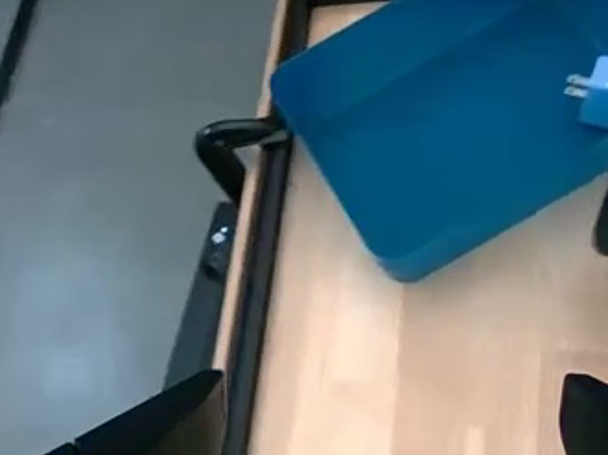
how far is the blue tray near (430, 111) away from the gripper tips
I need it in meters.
0.411 meters.

